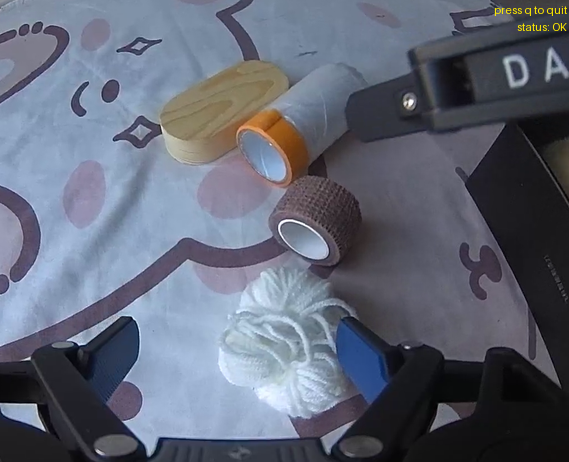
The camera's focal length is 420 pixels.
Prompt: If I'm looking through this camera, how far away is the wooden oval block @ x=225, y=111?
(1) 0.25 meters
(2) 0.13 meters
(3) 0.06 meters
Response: (1)

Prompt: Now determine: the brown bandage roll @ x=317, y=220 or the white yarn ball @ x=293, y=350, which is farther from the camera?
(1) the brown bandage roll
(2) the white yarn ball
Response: (1)

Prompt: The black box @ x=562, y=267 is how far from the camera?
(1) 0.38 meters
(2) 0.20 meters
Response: (2)

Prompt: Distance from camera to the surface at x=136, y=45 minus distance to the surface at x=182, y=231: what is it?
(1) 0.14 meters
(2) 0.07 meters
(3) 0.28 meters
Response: (2)

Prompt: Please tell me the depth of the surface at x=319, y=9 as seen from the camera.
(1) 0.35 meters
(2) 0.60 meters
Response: (1)

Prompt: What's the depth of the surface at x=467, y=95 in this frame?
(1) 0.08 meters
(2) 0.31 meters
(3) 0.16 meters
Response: (1)

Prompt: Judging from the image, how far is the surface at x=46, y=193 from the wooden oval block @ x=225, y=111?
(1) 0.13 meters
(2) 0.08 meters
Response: (1)

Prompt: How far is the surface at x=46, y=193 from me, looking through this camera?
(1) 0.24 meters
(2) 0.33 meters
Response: (1)

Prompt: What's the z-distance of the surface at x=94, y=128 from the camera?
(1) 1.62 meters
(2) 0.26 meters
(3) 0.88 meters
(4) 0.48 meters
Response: (2)

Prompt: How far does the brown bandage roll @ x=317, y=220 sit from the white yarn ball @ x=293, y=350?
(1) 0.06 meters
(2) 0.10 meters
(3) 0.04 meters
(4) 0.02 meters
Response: (1)

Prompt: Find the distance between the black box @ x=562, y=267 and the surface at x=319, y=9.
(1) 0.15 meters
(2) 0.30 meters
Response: (2)

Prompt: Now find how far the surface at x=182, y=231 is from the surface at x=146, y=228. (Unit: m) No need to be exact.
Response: 0.02 meters.

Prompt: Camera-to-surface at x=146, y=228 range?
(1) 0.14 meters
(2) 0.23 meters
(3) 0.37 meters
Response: (2)

